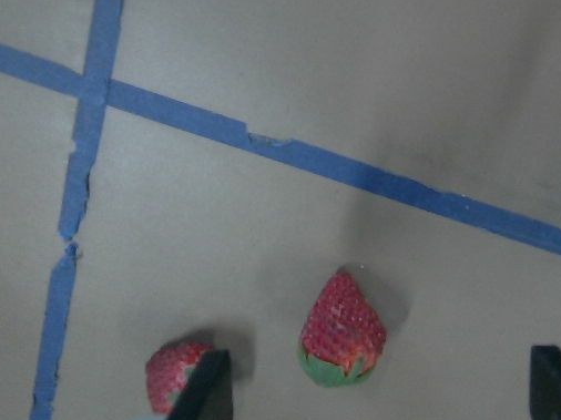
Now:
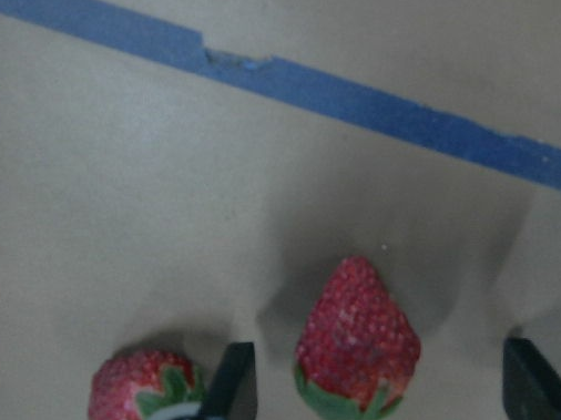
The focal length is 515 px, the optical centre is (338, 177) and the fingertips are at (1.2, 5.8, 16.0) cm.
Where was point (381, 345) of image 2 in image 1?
[359, 330]
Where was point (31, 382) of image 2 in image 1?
[93, 371]
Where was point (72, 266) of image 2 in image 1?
[137, 280]
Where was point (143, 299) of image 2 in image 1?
[187, 305]
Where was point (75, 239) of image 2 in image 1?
[142, 260]
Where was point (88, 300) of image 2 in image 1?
[146, 305]
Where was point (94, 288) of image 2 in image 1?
[152, 296]
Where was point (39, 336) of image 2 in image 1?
[105, 333]
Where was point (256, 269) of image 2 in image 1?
[272, 282]
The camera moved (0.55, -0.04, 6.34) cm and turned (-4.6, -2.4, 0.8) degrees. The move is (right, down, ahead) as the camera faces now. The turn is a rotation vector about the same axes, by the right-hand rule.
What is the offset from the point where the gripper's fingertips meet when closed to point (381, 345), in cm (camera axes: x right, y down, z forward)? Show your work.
In image 1: (359, 330)
Lens distortion: small
With the camera's turn undone = (359, 330) rotated by (4.6, 2.4, -0.8) degrees = (382, 286)
Disparity in y = 286 − 345 = -59 px
Pixels from centre = 286 − 177 = 109 px
Depth = (focal length × move down − pixels from centre × move ahead) / disparity = (515 × (-0.04) − 109 × 6.34) / (-59) = (-20.6 − 691.06) / (-59) = -711.66 / (-59) = 12.1 cm
Right of the camera = (x − centre x) × depth / focal length = (381 − 338) × 12.1 / 515 = 1.0 cm
Down from the camera = (y − centre y) × depth / focal length = (345 − 177) × 12.1 / 515 = 3.9 cm
Offset = (right, down, depth) − fingertips = (1.0, 3.9, 12.1) − (1.2, 5.8, 16.0) = (-0.2, -1.9, -3.9) cm
Is that point where the fingertips would close? no
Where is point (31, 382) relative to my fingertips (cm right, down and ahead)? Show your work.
In image 1: (93, 371)
Lens distortion: small
With the camera's turn undone = (93, 371) rotated by (4.6, 2.4, -0.8) degrees = (127, 325)
Disparity in x = 127 − 31 = 96 px
Pixels from centre = 127 − 338 = -211 px
Depth = (focal length × move right − pixels from centre × move ahead) / disparity = (515 × 0.55 − (-211) × 6.34) / 96 = (283.25 − (-1337.74)) / 96 = 1620.99 / 96 = 16.9 cm
Right of the camera = (x − centre x) × depth / focal length = (31 − 338) × 16.9 / 515 = -10.1 cm
Down from the camera = (y − centre y) × depth / focal length = (382 − 177) × 16.9 / 515 = 6.7 cm
Offset = (right, down, depth) − fingertips = (-10.1, 6.7, 16.9) − (1.2, 5.8, 16.0) = (-11.3, 0.9, 0.9) cm
Is that point where the fingertips would close? no
